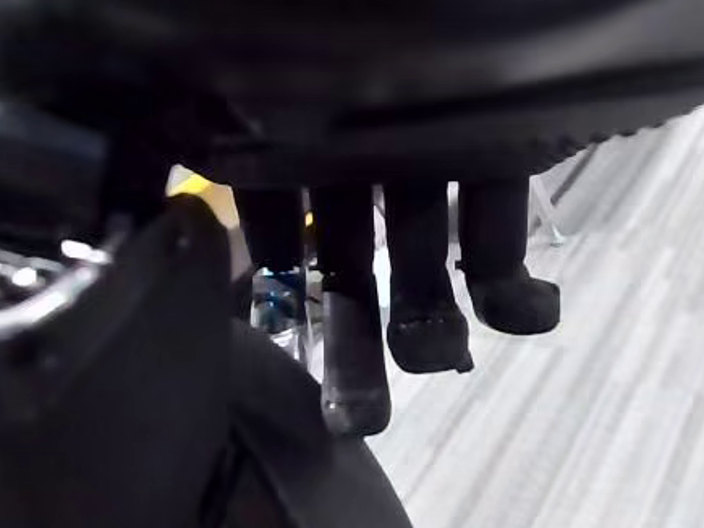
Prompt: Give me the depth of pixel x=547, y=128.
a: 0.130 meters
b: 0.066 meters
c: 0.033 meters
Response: b

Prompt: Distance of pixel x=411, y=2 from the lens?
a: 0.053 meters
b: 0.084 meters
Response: a

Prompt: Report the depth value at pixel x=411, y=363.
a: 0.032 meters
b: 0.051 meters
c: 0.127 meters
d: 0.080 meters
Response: c

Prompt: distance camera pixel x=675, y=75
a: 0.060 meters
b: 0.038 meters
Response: a

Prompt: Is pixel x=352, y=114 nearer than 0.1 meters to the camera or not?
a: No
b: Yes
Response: b

